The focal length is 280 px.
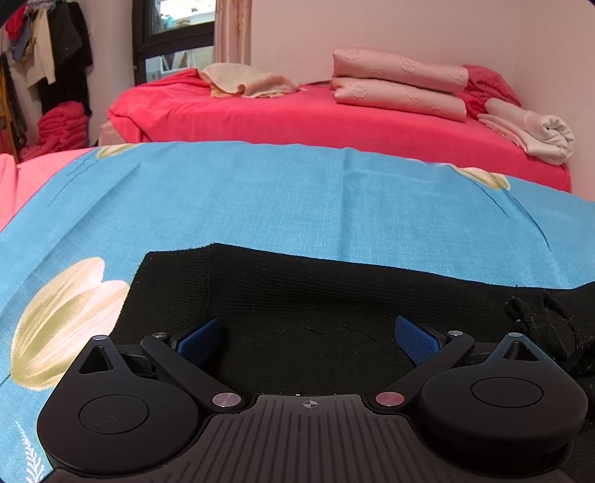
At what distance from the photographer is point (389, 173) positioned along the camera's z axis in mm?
313

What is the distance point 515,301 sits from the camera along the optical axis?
13.8 centimetres

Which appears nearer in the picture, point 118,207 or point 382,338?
point 382,338

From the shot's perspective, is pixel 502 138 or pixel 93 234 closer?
pixel 93 234

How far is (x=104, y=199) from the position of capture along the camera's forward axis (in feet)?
0.80

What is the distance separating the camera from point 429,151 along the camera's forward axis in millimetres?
727

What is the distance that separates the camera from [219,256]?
0.518 ft

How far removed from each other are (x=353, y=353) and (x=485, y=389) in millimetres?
87

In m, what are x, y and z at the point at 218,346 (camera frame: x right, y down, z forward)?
(-0.044, 0.047, 0.126)

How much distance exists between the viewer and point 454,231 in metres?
0.24

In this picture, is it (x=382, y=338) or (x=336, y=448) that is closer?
(x=336, y=448)

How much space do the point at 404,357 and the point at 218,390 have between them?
0.10 metres

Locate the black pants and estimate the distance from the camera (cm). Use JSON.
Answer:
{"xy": [334, 297], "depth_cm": 15.3}

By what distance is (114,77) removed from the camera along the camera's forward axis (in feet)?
4.02

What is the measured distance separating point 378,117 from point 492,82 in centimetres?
78.0

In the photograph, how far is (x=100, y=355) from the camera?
2.94 inches

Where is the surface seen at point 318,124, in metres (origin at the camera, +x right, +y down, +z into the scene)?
(0.030, -0.361, 0.730)

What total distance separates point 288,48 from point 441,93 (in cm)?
81.4
